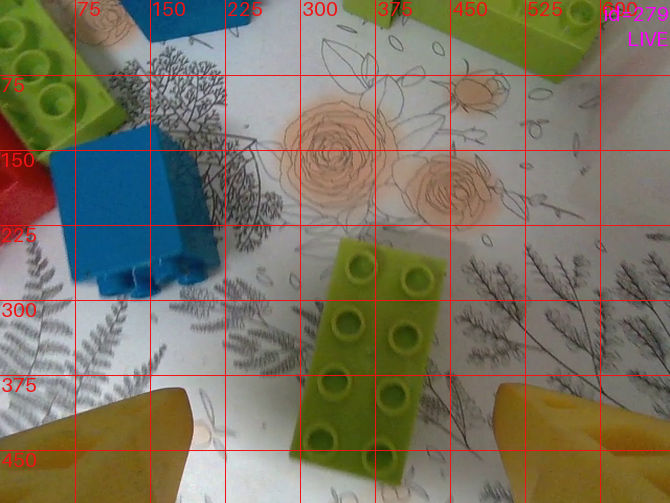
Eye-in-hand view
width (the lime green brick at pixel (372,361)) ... 0.031 m.
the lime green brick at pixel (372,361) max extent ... 0.061 m.
